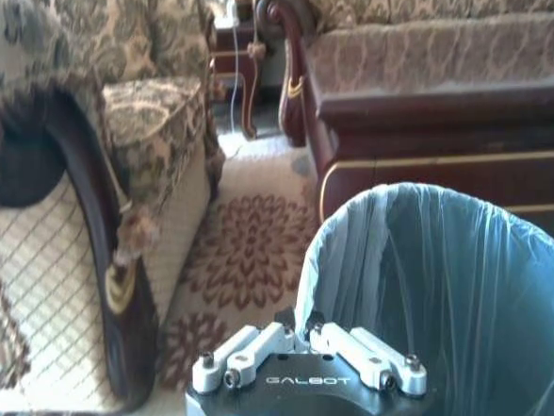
**the spot at 204,254 or the spot at 31,143 nearer to camera**
spot at 31,143

**What's the 3D distance the spot at 49,339 to the spot at 138,171 in m? Digits only.**
0.306

**How far away from the viewer does the spot at 220,46 sit in m? Digits only.**
1.785

**How far away from the viewer does the spot at 395,394 sit in m? Digits only.**
0.119

**Depth reading at the spot at 470,230 in m? Digits only.**
0.243

**Between the spot at 220,46 and the spot at 470,230, how far is it in m? Digits only.**
1.765

